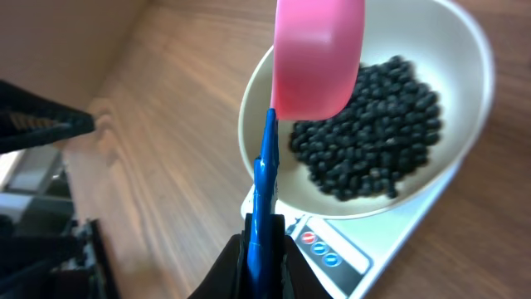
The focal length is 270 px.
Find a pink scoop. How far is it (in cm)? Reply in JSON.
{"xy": [319, 25], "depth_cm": 10.7}
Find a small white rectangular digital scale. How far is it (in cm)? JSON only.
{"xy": [349, 248], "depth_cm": 22.6}
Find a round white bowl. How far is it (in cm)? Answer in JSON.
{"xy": [425, 30], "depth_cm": 18.1}
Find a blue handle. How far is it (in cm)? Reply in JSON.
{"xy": [266, 162], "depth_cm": 9.3}
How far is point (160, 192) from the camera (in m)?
0.447
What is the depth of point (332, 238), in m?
0.237
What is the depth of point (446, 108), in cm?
19.3
